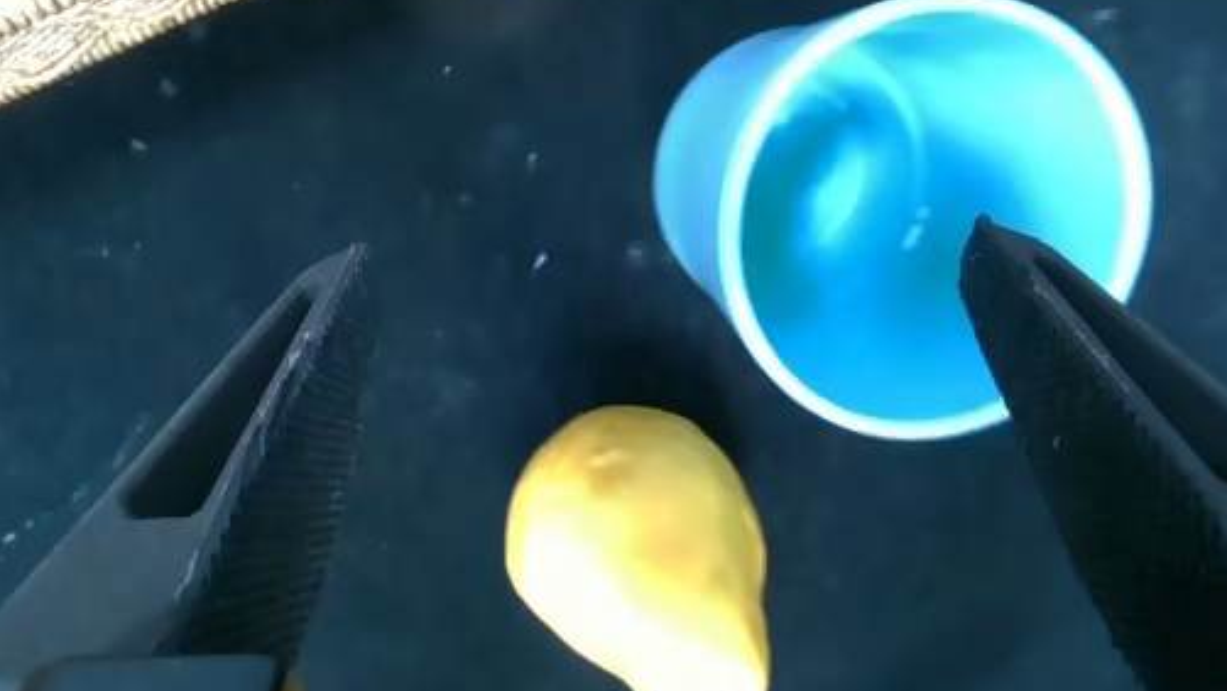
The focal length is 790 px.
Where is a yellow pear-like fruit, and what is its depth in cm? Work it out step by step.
Position in the image: (635, 537)
Opposite edges: (508, 561), (765, 561)
Size in the image = 765 - 508 = 257 px
Real size ~ 6.7 cm
Depth = focal length * real size / size in the image = 790 * 6.7 / 257 = 20.6 cm
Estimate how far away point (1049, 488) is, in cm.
10.0
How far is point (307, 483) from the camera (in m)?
0.10
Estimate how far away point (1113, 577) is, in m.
0.09
